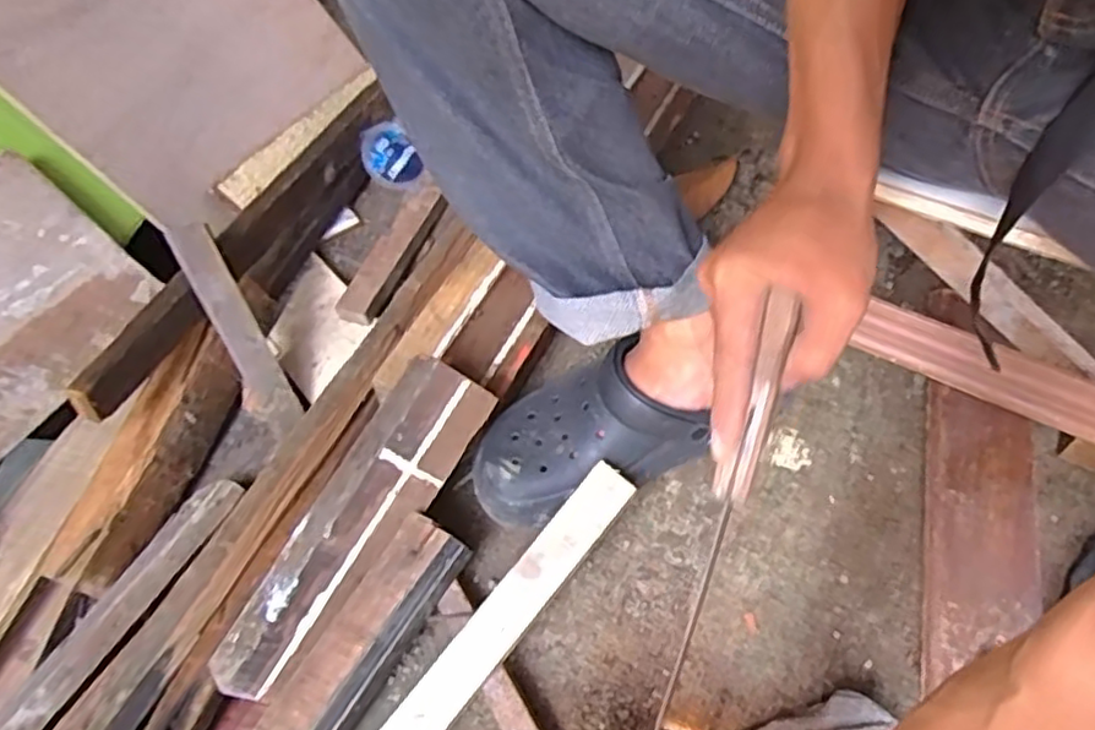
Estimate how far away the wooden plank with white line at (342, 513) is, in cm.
54.9
